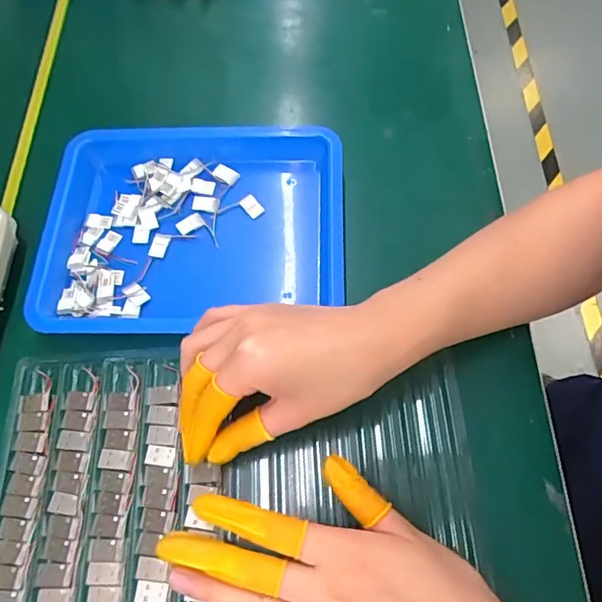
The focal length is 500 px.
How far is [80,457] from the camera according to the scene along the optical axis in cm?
31.5

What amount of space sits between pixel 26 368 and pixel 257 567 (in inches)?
8.18

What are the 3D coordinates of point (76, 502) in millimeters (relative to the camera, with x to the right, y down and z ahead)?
(-136, 122, 305)

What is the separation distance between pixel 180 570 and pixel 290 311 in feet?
0.48

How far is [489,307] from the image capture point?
29.8 centimetres

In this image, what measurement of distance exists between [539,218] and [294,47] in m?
0.29

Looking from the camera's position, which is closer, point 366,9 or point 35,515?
point 35,515

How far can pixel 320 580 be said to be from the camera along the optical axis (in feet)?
0.82

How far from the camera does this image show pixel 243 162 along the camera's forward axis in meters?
0.40

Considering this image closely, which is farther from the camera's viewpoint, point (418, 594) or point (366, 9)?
point (366, 9)

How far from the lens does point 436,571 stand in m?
0.24

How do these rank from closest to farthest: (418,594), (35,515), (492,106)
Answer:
(418,594) → (35,515) → (492,106)

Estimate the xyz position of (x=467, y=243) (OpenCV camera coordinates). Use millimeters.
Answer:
(109, -38, 329)

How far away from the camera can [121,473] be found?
0.31 meters

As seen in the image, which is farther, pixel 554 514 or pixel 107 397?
pixel 107 397

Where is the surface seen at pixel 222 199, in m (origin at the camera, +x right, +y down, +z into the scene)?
(-0.062, -0.079, 0.394)

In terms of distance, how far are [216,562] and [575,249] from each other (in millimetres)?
279

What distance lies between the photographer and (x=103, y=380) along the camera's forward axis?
13.26 inches

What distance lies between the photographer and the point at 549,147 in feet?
4.46

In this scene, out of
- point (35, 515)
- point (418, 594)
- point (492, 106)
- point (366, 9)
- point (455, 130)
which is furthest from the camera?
point (492, 106)

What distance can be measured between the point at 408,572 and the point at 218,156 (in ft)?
1.05

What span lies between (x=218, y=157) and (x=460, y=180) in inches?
7.89

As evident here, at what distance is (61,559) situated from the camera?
29.2 cm
